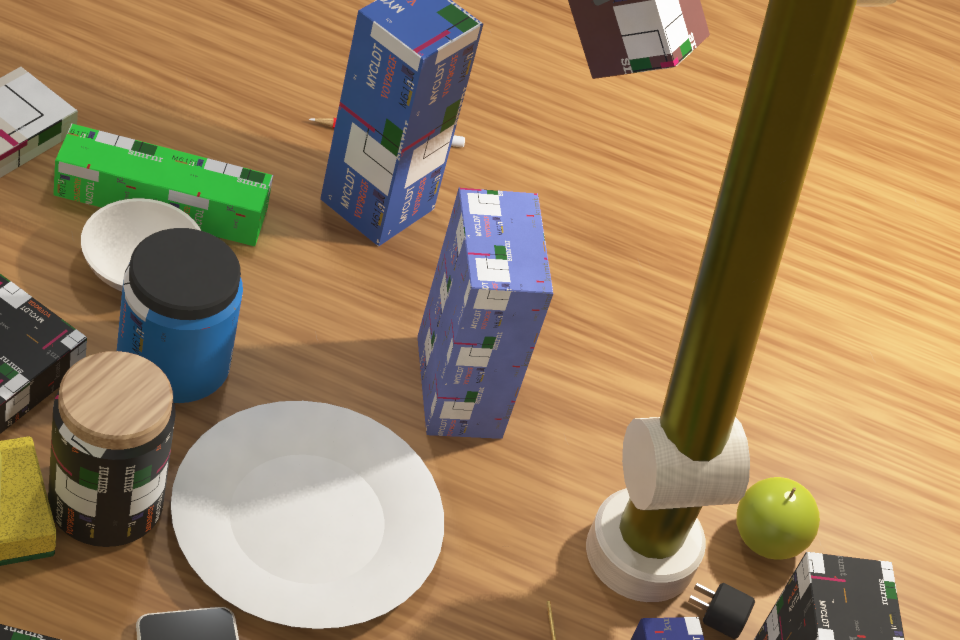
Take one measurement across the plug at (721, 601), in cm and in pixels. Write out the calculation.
Actual span ≈ 3.3 cm
Edges: (709, 626), (729, 586)
Span in the image = √((729 − 709)² + (626 − 586)²) = 45 px
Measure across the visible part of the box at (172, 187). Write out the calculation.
Actual span ≈ 17.3 cm
Edges: (56, 157), (266, 211)
Span in the image = √((266 − 56)² + (211 − 157)²) = 217 px
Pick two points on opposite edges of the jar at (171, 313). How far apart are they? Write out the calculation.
Actual span ≈ 8.4 cm
Edges: (121, 305), (236, 324)
Span in the image = √((236 − 121)² + (324 − 305)²) = 117 px
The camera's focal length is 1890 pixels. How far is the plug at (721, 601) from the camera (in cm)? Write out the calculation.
Distance = focal length × actual span / span in the image = 1890 × 3.3 / 45 = 138.6 cm
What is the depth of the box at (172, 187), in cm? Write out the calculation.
Distance = focal length × actual span / span in the image = 1890 × 17.3 / 217 = 150.7 cm
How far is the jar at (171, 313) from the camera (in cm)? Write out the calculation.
Distance = focal length × actual span / span in the image = 1890 × 8.4 / 117 = 135.7 cm
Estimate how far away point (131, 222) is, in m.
1.525
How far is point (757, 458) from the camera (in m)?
1.516
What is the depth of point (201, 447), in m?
1.395
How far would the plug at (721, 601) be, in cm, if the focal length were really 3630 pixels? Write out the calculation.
Distance = focal length × actual span / span in the image = 3630 × 3.3 / 45 = 266.2 cm
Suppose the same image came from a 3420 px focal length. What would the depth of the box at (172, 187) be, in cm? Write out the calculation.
Distance = focal length × actual span / span in the image = 3420 × 17.3 / 217 = 272.7 cm
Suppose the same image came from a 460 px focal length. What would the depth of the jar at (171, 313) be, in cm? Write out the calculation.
Distance = focal length × actual span / span in the image = 460 × 8.4 / 117 = 33.0 cm
